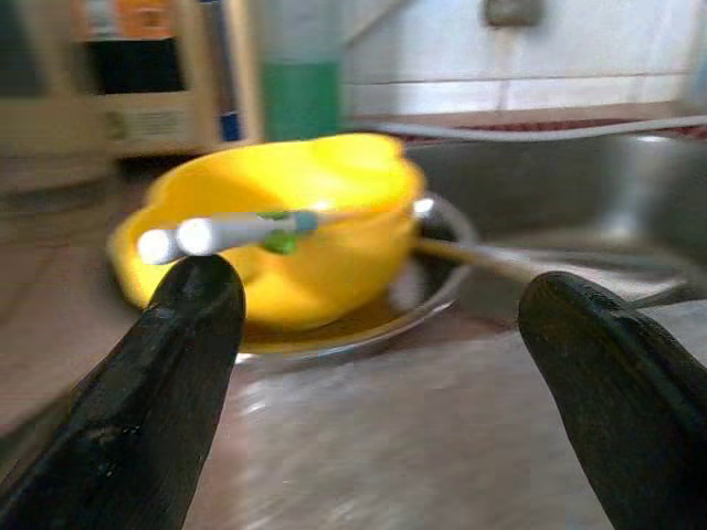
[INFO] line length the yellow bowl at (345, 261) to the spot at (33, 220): 0.234m
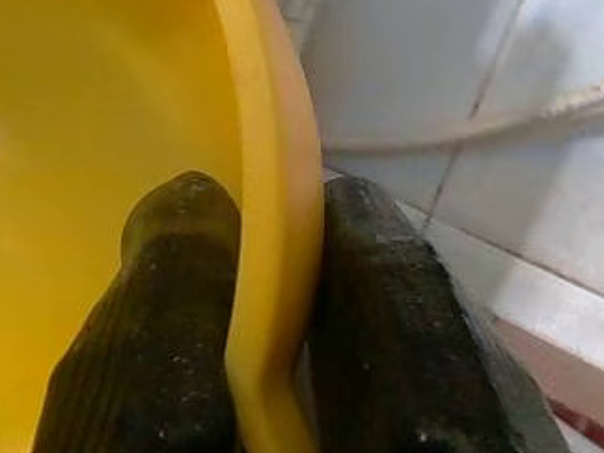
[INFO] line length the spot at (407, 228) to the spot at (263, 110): 0.022m
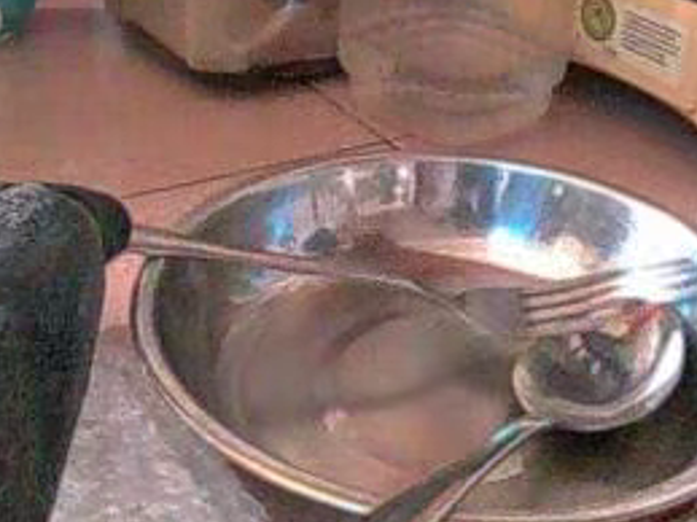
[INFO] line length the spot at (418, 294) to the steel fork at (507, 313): 0.027m
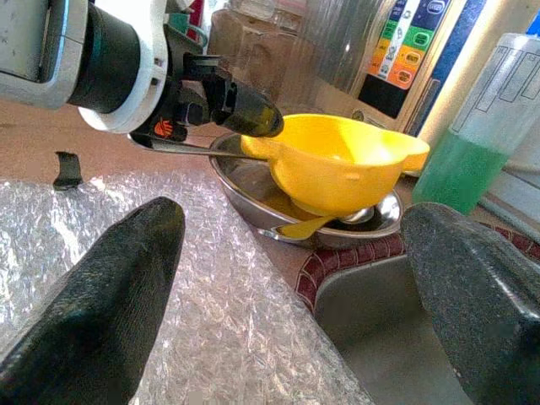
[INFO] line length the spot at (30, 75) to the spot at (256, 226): 0.150m
